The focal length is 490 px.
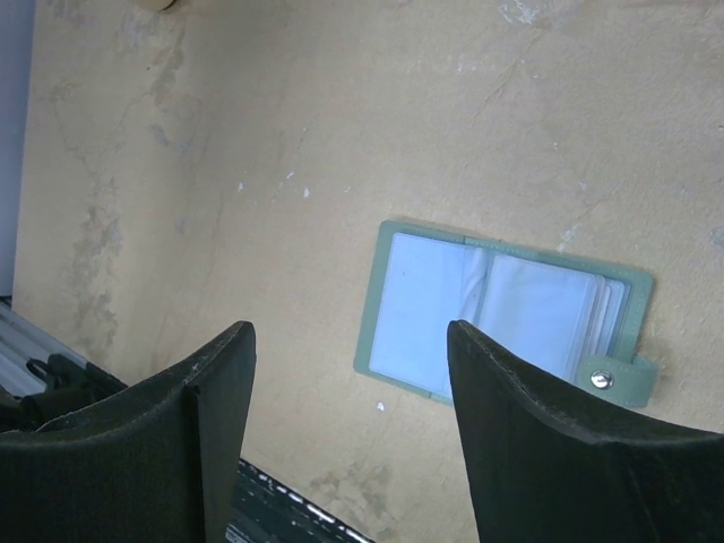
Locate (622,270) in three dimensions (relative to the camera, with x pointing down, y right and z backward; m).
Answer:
(0.000, 0.134, -0.254)

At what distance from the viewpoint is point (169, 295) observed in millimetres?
464

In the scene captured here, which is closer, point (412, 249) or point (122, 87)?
point (412, 249)

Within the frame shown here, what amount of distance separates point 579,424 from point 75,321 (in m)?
0.613

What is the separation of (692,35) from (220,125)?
0.335 m

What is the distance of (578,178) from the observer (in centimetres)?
26.7

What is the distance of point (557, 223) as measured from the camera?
0.274 metres

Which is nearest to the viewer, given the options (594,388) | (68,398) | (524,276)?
(594,388)

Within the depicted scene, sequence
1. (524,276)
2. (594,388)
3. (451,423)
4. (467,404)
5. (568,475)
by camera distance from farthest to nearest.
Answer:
(451,423) → (524,276) → (594,388) → (467,404) → (568,475)

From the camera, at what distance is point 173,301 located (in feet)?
1.512

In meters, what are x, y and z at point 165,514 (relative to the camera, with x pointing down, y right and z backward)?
(0.039, -0.032, -0.078)

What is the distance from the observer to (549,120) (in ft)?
0.903

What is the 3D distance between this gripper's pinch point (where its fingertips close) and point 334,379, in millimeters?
219

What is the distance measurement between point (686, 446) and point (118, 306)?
1.808 ft

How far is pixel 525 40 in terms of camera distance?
28.2 centimetres

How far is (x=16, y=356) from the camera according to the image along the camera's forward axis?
637 millimetres

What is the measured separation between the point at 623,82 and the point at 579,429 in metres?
0.245

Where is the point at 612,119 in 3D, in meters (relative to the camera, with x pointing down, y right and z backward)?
(-0.080, 0.131, -0.258)

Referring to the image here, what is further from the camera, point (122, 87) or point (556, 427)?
point (122, 87)

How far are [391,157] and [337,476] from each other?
0.233 m

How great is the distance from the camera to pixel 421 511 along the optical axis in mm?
323

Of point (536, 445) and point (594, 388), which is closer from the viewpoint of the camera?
point (536, 445)

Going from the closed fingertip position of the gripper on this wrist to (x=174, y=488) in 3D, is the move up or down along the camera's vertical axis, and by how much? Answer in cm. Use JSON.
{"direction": "down", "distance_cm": 1.9}

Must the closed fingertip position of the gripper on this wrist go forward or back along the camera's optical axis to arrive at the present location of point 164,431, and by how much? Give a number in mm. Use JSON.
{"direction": "back", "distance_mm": 71}

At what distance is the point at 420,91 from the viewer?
0.318 meters

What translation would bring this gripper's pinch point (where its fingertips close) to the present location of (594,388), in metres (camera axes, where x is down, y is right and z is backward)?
(0.041, 0.120, -0.097)

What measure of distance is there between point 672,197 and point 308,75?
0.836 ft
